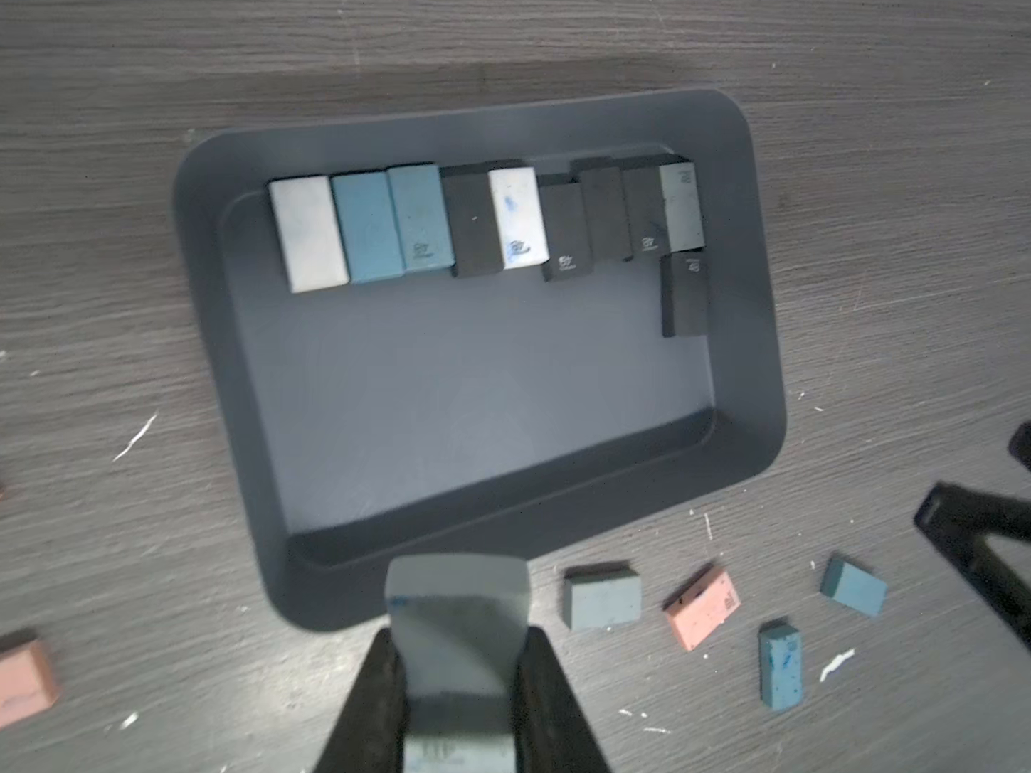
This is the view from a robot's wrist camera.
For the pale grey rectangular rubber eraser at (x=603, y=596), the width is 2.9 cm.
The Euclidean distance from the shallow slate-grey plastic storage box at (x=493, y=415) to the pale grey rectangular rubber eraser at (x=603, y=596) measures 11.4 cm.
